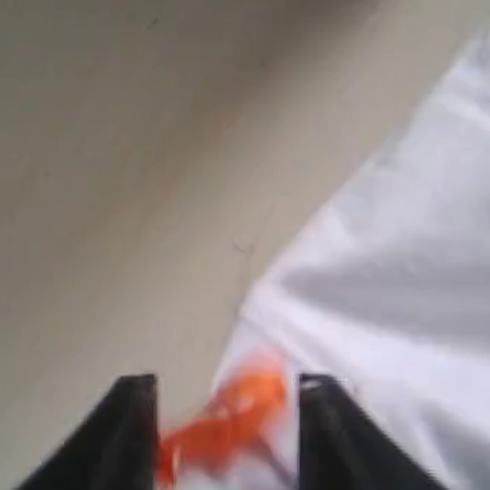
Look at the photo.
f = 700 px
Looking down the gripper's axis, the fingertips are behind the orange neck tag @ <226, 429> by 11.8 cm.
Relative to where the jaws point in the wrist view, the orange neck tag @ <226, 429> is 8.5 cm down.
